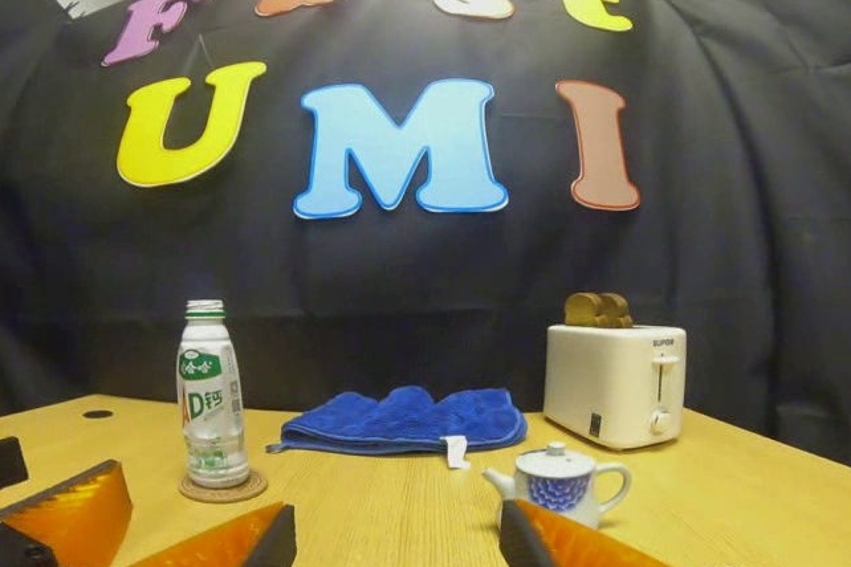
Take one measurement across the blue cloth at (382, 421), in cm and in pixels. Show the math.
Physical size ~ 31.5 cm
Opposite edges: (282, 427), (521, 413)
Size in pixels = sqrt((521 - 282)**2 + (427 - 413)**2) = 239 px
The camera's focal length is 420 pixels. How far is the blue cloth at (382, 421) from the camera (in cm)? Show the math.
Depth = focal length * physical size / size in pixels = 420 * 31.5 / 239 = 55.4 cm
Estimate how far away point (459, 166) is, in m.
0.661
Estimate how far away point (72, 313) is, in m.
0.662
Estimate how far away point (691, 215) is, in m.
0.619
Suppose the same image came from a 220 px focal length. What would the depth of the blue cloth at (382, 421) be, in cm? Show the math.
Depth = focal length * physical size / size in pixels = 220 * 31.5 / 239 = 29.0 cm
